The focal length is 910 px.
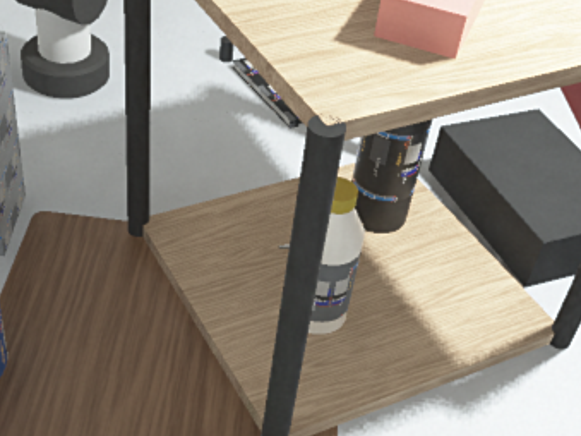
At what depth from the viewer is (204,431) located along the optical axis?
2.304ft

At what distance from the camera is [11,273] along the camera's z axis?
0.807m

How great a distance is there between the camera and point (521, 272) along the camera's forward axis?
0.868m

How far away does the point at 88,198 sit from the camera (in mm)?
897

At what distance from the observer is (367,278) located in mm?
833

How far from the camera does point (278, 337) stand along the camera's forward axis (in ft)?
1.981

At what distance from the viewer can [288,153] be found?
3.240 ft
